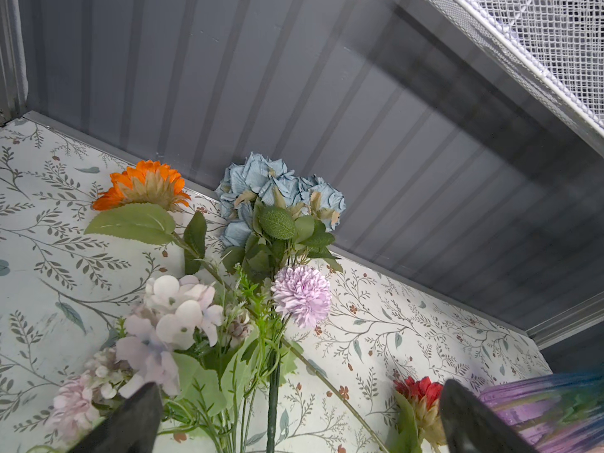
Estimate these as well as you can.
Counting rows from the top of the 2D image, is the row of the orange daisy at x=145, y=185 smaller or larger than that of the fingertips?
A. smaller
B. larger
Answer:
A
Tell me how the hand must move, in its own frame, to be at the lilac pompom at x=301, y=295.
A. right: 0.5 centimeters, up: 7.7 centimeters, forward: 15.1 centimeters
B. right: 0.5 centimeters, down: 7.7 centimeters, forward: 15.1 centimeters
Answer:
B
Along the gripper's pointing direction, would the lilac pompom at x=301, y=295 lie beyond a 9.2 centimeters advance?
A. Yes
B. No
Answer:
A
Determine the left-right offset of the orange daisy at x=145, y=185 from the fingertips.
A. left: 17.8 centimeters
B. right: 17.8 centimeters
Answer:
A
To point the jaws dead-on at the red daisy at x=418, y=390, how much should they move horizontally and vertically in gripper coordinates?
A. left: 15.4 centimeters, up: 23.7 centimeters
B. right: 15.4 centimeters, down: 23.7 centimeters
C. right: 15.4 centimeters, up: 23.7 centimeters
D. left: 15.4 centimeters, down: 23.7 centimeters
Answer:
B
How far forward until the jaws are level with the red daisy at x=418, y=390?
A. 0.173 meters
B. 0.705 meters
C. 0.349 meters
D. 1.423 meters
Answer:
A
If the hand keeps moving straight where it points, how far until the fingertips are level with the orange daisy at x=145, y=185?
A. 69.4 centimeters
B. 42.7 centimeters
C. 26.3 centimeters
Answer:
C
